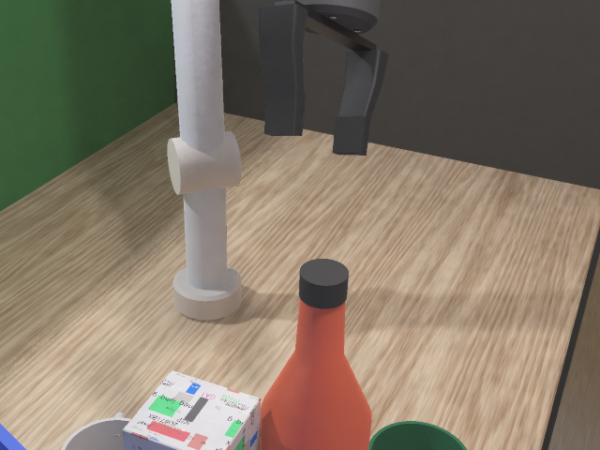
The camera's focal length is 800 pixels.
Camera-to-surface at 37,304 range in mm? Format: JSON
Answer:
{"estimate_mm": 952}
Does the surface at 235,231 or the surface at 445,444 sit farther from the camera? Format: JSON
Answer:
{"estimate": "surface at 235,231"}
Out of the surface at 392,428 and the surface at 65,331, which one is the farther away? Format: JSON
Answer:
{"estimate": "surface at 65,331"}
